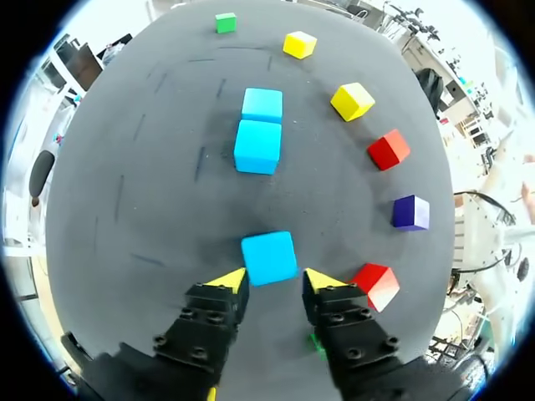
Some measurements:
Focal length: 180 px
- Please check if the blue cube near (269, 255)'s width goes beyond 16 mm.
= yes
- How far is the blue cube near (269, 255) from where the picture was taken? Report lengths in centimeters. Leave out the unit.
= 10.3
